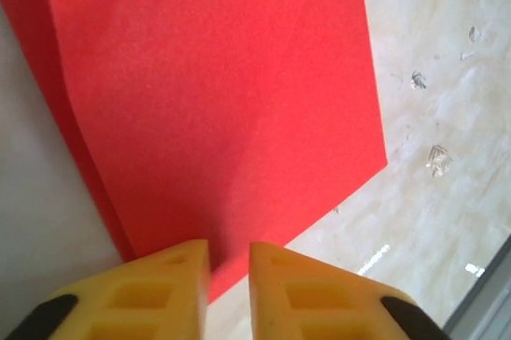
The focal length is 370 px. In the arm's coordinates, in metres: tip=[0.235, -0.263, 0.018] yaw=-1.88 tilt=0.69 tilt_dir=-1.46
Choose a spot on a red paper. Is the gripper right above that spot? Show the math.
Red paper: pixel (192, 35)
Going straight down, the gripper lands at: (217, 250)
Offset right in the picture ≈ -0.007 m
Offset up in the picture ≈ 0.055 m
Picture right, in the arm's axes = (cos(yaw), sin(yaw)) = (cos(-1.88), sin(-1.88)) = (-0.304, -0.953)
Picture up, in the arm's axes = (-sin(yaw), cos(yaw)) = (0.953, -0.304)
Move = offset right × picture right + offset up × picture up = -0.007 × (-0.304, -0.953) + 0.055 × (0.953, -0.304) = (0.055, -0.010) m
Goal = tip + move = (0.235, -0.263) + (0.055, -0.010) = (0.290, -0.273) m
Length of the move = √(0.055² + (-0.010)²) = 0.056 m
Lined up (within 0.02 m)? 0.056 ≥ 0.02, so no
